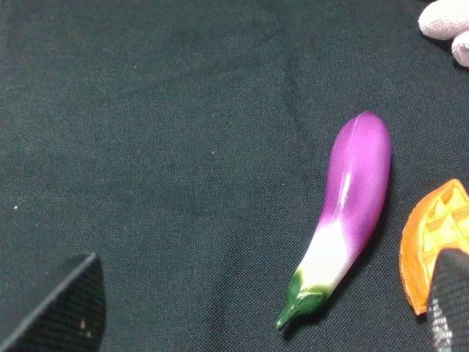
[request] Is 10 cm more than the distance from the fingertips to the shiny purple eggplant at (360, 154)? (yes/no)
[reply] No
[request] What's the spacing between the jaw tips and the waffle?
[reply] 27.3 cm
